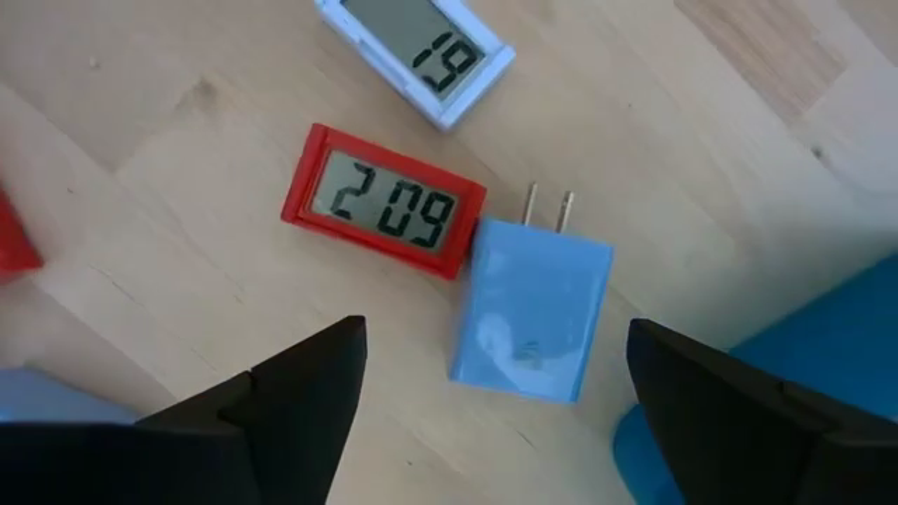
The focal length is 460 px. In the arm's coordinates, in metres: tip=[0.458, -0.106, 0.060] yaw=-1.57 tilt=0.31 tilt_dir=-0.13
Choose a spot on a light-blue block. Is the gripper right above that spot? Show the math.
Light-blue block: pixel (540, 271)
Where the gripper would land: (481, 314)
Gap right in the picture: about 0.019 m
Gap up in the picture: about 0.013 m
Picture right, in the arm's axes = (cos(yaw), sin(yaw)) = (cos(-1.57), sin(-1.57)) = (0.001, -1.000)
Picture up, in the arm's axes = (-sin(yaw), cos(yaw)) = (1.000, 0.001)
Move = gap right * picture right + gap up * picture up = 0.019 * (0.001, -1.000) + 0.013 * (1.000, 0.001) = (0.013, -0.019) m
Goal = tip + move = (0.458, -0.106) + (0.013, -0.019) = (0.471, -0.125) m
Length of the move = sqrt(0.013^2 + (-0.019)^2) = 0.023 m
Lined up (within 0.02 m)? 0.023 >= 0.02, so no
